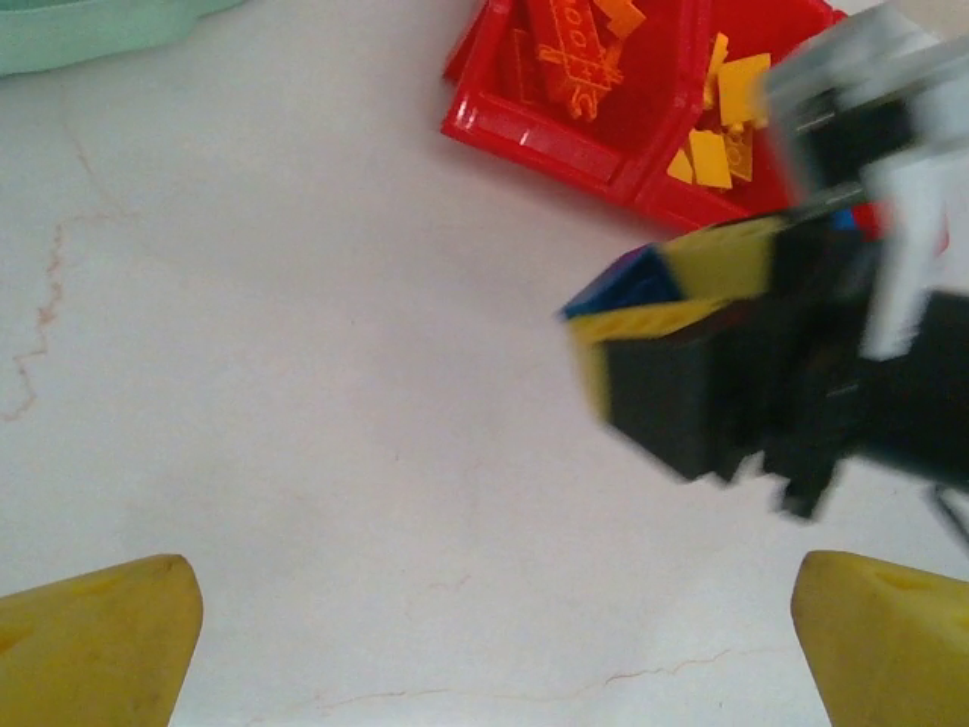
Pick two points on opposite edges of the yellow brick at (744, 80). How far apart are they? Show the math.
Physical size ~ 3.9 cm
Endpoints: (743, 59), (747, 121)
Size in pixels = sqrt((747 - 743)**2 + (121 - 59)**2) = 62 px
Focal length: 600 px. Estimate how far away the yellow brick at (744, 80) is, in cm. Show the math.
Distance from the camera = focal length * physical size / size in pixels = 600 * 3.9 / 62 = 37.7 cm
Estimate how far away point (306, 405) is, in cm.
28.8
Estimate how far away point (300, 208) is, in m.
0.304
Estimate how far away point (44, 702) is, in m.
0.064
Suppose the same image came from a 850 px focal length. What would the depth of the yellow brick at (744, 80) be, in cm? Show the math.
Distance from the camera = focal length * physical size / size in pixels = 850 * 3.9 / 62 = 53.5 cm
